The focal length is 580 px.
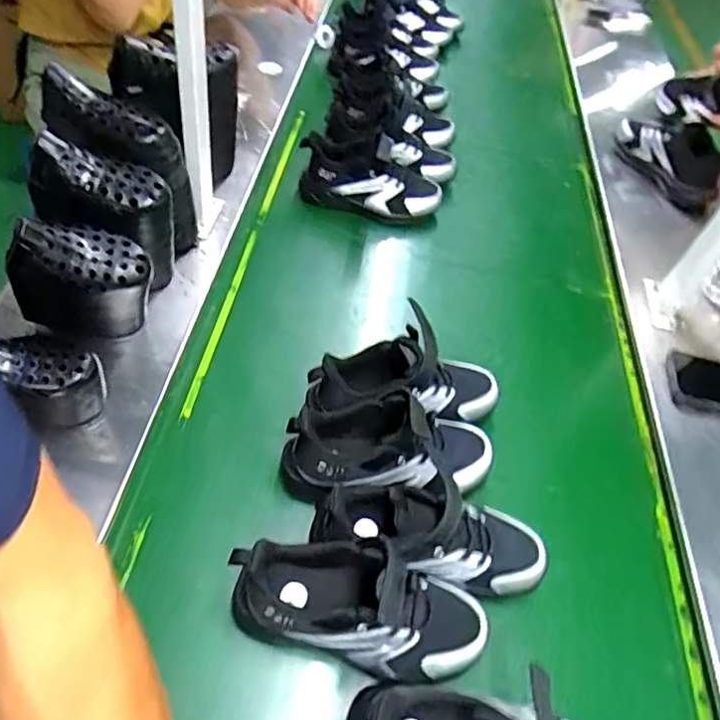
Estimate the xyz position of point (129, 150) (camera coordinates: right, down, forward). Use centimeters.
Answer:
(-25.9, -23.5, 62.7)

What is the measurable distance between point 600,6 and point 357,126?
0.950 metres

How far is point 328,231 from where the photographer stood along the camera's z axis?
927 mm

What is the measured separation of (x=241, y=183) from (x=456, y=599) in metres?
0.660

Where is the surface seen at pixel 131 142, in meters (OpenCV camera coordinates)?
(-0.257, -0.245, 0.628)

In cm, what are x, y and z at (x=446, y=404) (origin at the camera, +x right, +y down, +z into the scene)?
(9.5, 4.9, 65.5)

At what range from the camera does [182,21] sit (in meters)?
0.603

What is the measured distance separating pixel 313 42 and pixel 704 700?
126.6 centimetres

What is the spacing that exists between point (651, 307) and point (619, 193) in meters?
0.318

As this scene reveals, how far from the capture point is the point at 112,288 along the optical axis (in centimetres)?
56.2

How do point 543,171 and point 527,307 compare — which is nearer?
point 527,307

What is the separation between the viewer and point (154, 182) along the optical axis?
1.971 feet

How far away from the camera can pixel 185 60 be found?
0.629 meters

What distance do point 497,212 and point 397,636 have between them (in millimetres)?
668

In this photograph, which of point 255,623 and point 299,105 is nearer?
point 255,623

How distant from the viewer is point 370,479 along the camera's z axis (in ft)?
1.893

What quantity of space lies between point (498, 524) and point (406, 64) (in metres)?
0.916

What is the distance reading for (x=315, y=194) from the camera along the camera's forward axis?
90.8 cm

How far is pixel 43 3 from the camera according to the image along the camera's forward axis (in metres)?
1.019

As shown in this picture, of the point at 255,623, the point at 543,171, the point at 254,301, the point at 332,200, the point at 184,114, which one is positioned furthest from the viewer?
the point at 543,171

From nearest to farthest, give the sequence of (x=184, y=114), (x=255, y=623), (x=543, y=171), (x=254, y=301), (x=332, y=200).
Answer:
(x=255, y=623) < (x=184, y=114) < (x=254, y=301) < (x=332, y=200) < (x=543, y=171)

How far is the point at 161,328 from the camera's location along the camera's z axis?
700 millimetres

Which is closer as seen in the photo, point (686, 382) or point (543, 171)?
point (686, 382)
